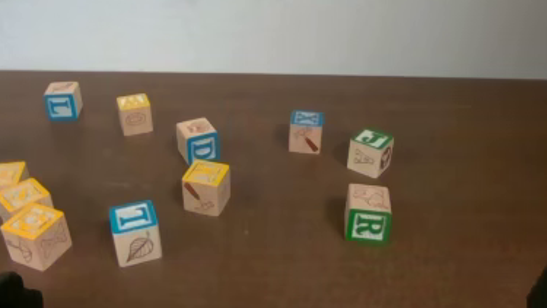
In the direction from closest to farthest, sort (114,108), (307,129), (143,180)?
(143,180) < (307,129) < (114,108)

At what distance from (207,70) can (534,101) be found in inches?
16.18

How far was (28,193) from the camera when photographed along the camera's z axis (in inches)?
13.62

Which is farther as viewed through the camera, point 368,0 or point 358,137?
point 368,0

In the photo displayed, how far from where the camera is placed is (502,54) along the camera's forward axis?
2.041ft

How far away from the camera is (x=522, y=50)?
61.9cm

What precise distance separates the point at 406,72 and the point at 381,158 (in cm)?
25.7

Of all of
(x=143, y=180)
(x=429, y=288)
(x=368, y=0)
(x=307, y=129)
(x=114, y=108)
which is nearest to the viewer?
(x=429, y=288)

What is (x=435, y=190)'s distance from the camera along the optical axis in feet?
1.37

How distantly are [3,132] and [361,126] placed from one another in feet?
1.23

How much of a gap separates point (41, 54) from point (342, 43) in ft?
1.29

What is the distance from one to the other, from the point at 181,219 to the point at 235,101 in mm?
213

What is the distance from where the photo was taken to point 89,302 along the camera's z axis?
0.993 ft

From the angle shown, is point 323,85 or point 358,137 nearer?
point 358,137

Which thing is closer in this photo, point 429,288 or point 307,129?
point 429,288

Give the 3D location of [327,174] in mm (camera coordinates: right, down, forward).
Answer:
(49, 18, 431)

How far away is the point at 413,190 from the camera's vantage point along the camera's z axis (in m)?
0.42

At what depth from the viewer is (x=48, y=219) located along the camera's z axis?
1.057 ft

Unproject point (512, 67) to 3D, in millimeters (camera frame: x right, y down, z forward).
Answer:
(319, -115, 633)

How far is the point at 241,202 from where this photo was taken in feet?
1.29

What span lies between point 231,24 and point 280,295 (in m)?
0.38

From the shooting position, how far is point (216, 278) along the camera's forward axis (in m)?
0.32

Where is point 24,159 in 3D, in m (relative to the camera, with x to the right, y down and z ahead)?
(-0.235, 0.005, 0.438)
